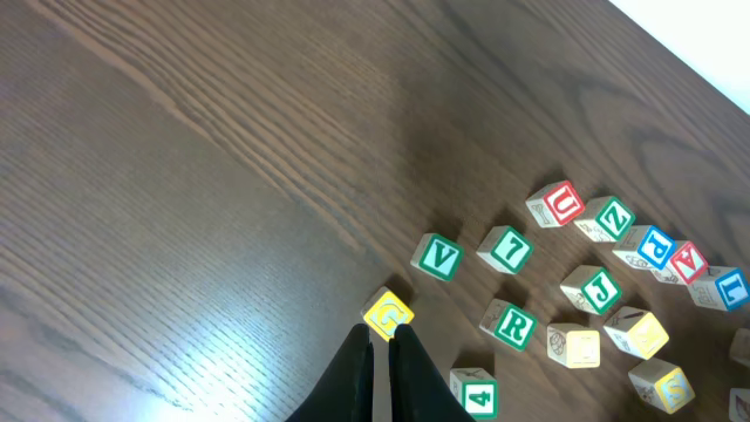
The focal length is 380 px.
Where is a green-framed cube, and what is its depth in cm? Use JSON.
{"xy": [506, 247], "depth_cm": 31.3}
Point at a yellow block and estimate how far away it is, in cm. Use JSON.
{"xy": [389, 314], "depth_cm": 29.7}
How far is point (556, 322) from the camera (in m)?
0.345
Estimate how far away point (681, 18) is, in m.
0.352
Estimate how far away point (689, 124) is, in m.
0.378
